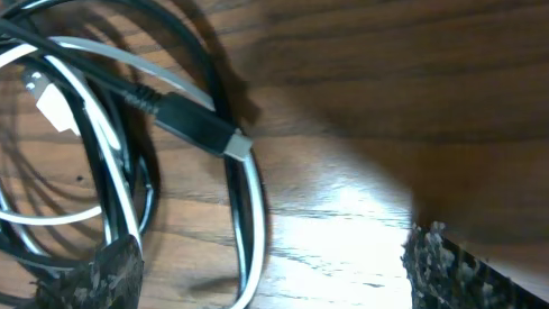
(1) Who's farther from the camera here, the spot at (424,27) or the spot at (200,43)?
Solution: The spot at (200,43)
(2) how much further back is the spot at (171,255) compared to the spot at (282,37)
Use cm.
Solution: Approx. 3.9 cm
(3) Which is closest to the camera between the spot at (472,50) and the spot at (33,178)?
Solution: The spot at (472,50)
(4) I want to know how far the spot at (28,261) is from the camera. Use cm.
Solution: Approx. 16.0 cm
